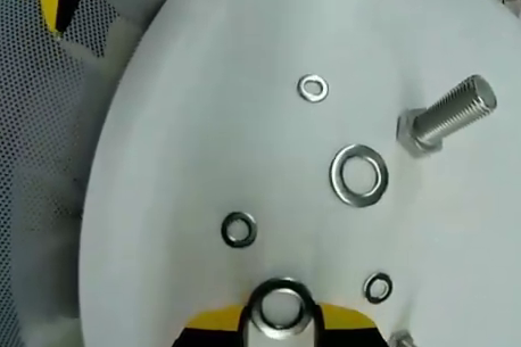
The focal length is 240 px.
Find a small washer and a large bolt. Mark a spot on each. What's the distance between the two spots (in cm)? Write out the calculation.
Small washer: pixel (236, 217), depth ≈ 12.8 cm
Large bolt: pixel (423, 127), depth ≈ 11.1 cm
Offset in the image plane ≈ 11.5 cm
Depth offset = 12.8 − 11.1 = 1.7 cm
Total distance = √(offset in the image plane² + depth offset²) = √(11.5² + 1.7²) = 11.6 cm
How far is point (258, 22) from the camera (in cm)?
14.0
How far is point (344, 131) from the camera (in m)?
0.133
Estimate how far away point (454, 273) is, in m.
0.125
